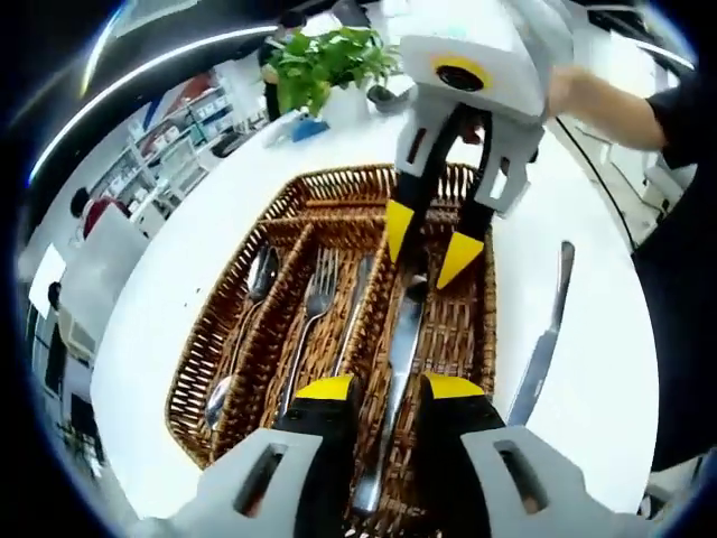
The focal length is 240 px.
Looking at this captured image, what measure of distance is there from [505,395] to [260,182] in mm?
566

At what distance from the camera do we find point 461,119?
12.3 centimetres

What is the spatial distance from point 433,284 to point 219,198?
1.892 feet

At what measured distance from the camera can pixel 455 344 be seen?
0.172 metres

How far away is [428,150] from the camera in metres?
0.135

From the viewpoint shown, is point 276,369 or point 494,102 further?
point 276,369

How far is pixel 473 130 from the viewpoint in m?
0.146

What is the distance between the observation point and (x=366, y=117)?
553mm

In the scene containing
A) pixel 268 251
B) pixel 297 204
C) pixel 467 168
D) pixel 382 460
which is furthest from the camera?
pixel 297 204

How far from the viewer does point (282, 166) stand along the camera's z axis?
47.3 centimetres

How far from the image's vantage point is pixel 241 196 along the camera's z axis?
0.437 meters

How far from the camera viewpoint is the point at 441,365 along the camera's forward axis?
0.538ft

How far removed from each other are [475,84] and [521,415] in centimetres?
20.5

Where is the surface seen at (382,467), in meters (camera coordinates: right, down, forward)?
(0.001, 0.133, 0.125)

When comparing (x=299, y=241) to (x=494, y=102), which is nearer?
(x=494, y=102)

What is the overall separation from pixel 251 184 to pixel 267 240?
313mm

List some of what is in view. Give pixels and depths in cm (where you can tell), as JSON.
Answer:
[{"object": "potted green plant", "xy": [332, 58]}, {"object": "spoon", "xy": [253, 294], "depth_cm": 23.2}, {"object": "knife", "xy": [399, 356], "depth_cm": 17.3}, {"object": "wicker cutlery basket", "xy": [188, 376]}]

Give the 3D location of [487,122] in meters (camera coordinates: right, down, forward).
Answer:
(0.068, -0.098, 0.117)
